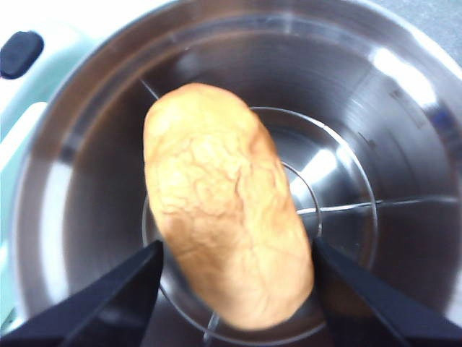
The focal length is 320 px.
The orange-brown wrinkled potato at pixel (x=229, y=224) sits 0.025 m from the gripper's fingertips.
